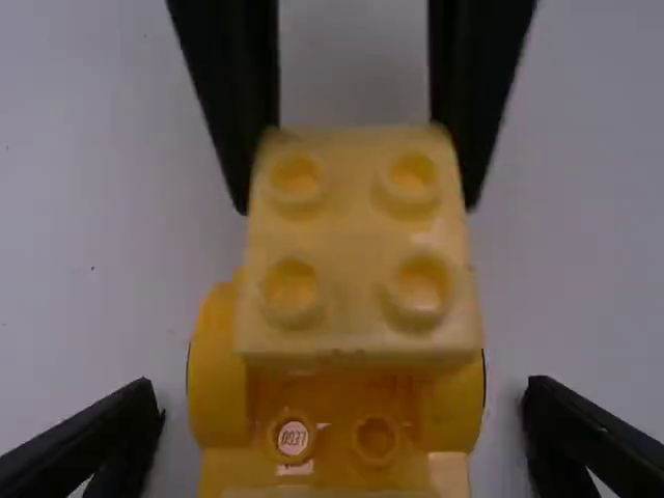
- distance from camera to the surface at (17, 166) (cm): 14.1
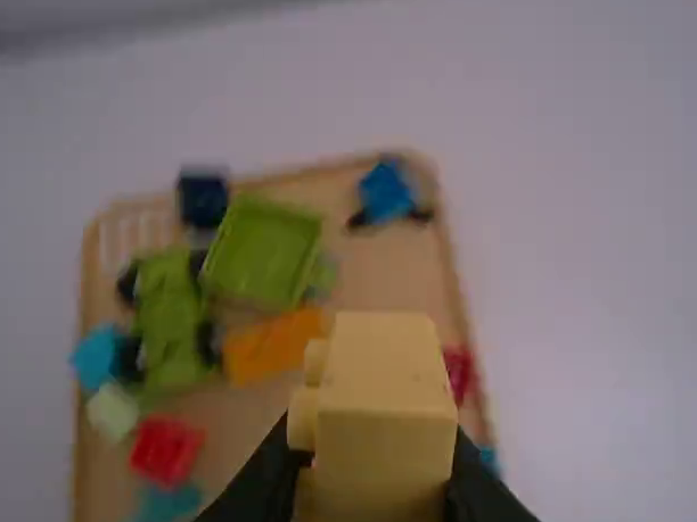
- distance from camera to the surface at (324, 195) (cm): 33.5
